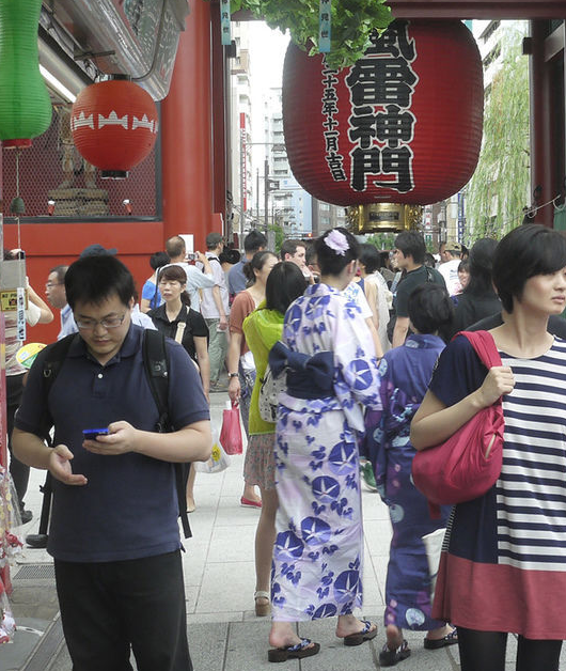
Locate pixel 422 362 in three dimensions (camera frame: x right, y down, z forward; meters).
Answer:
(0.58, 0.11, 4.46)

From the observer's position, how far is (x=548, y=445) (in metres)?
2.82

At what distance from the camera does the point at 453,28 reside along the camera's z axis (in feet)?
45.3

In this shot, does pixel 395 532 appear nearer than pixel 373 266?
Yes

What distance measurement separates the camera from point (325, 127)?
13.0m

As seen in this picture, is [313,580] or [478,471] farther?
[313,580]

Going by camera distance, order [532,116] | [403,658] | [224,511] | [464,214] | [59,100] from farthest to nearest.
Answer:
[464,214]
[532,116]
[224,511]
[59,100]
[403,658]

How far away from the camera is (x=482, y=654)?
2847 mm

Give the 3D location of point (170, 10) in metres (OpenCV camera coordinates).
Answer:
(-0.51, -1.49, 4.92)

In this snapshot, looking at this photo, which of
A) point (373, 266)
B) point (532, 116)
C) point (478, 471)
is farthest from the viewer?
point (532, 116)

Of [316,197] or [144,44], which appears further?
[316,197]

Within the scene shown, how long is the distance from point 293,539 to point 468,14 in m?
11.8

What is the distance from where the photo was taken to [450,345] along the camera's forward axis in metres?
2.94

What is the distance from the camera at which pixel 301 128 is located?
13283 mm

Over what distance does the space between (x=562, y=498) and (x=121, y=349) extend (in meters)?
1.32

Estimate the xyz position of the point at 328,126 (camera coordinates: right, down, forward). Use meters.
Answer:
(0.55, -2.54, 13.01)

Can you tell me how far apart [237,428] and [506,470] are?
4385mm

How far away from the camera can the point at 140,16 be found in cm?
435

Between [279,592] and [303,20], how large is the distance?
7.89 ft

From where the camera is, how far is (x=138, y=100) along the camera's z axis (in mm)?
4788

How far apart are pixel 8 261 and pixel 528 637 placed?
3815 millimetres

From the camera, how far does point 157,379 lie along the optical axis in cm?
312

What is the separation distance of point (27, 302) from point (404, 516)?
367 centimetres
